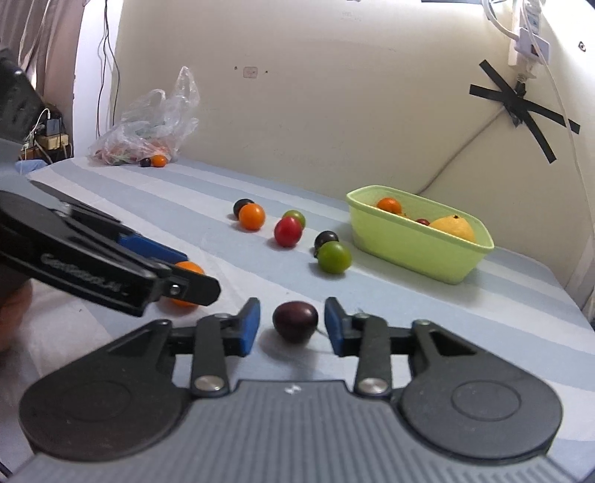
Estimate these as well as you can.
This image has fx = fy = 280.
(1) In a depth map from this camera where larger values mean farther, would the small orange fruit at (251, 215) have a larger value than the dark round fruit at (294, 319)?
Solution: yes
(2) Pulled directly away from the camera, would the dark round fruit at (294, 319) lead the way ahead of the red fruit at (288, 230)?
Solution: no
